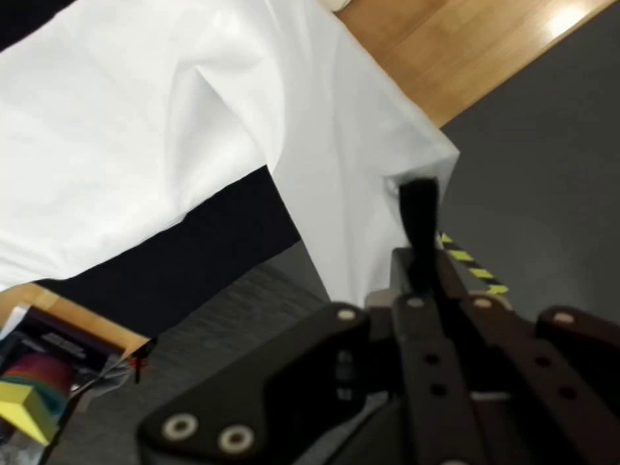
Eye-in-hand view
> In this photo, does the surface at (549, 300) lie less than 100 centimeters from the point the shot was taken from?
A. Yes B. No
B
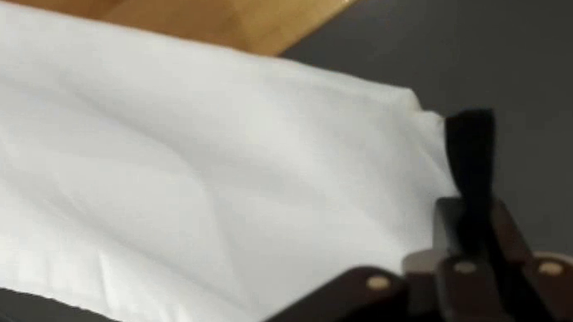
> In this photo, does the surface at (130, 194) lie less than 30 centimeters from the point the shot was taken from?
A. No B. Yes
B
